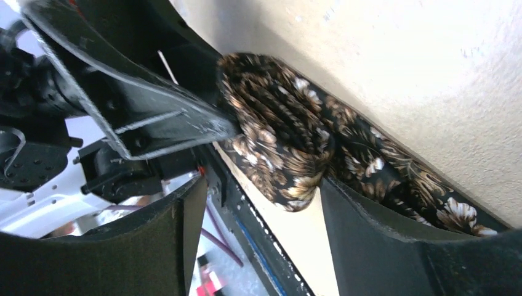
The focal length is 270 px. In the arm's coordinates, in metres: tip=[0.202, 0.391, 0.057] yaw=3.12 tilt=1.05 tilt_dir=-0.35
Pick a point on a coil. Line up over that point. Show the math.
Coil: pixel (277, 148)
Where the gripper would land: (267, 177)
Gap right in the picture ≈ 0.004 m
Gap up in the picture ≈ 0.020 m
Picture right, in the arm's axes = (cos(yaw), sin(yaw)) = (cos(3.12), sin(3.12)) = (-1.000, 0.022)
Picture up, in the arm's axes = (-sin(yaw), cos(yaw)) = (-0.022, -1.000)
Move = gap right · picture right + gap up · picture up = 0.004 · (-1.000, 0.022) + 0.020 · (-0.022, -1.000) = (-0.004, -0.020) m
Goal = tip + move = (0.202, 0.391) + (-0.004, -0.020) = (0.198, 0.371) m
Distance to move = √((-0.004)² + (-0.020)²) = 0.02040 m
Lined up already (within 0.02 m)? 0.02040 ≥ 0.02, so no
